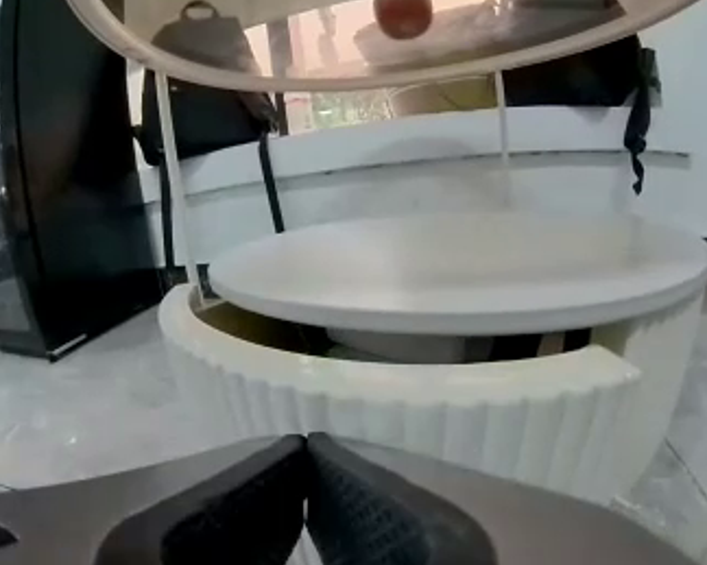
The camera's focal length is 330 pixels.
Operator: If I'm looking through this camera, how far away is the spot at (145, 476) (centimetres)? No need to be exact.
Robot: 7 cm.
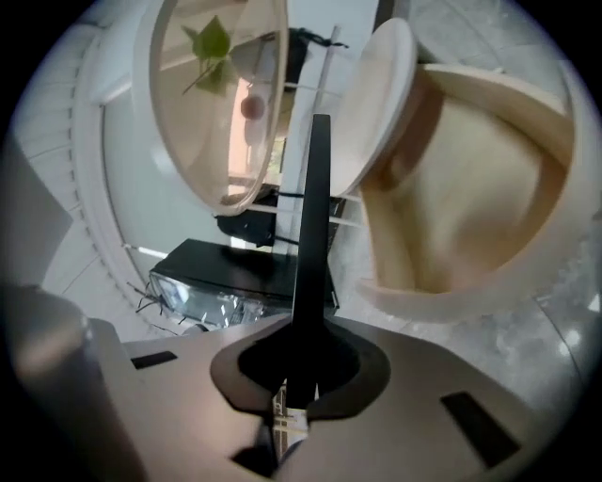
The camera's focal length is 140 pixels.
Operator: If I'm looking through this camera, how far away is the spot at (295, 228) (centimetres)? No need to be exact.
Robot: 89 cm.
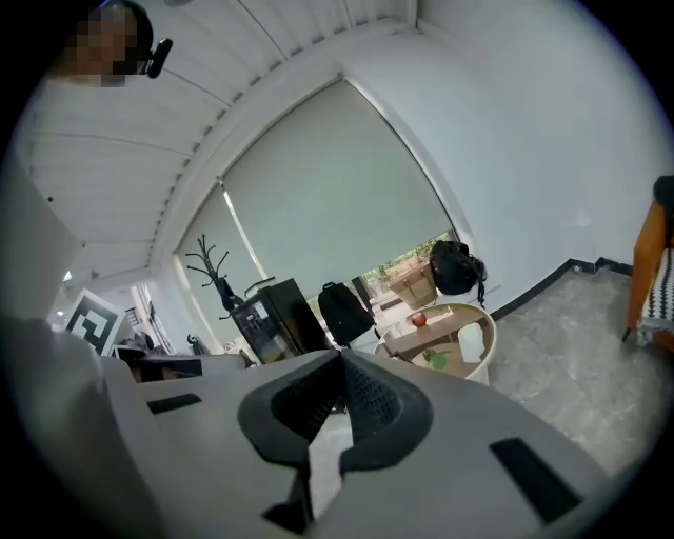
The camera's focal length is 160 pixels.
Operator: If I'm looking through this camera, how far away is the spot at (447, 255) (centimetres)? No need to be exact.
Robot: 89 cm.
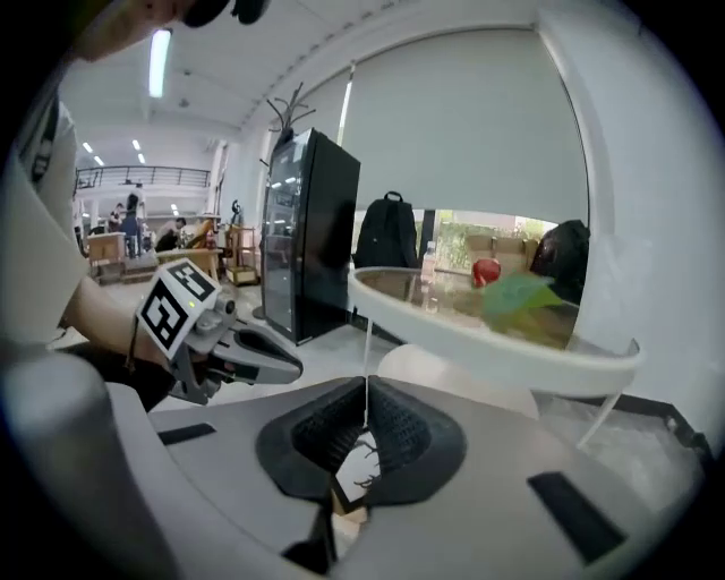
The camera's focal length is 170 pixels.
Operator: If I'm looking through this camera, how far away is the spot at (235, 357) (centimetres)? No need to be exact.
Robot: 15 cm.
